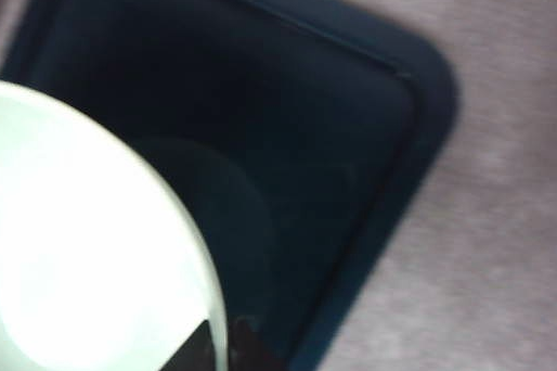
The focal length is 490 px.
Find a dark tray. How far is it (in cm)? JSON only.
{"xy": [294, 115], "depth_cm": 17.2}
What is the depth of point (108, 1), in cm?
18.2
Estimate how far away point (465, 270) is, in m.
0.169
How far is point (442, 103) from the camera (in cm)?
16.0
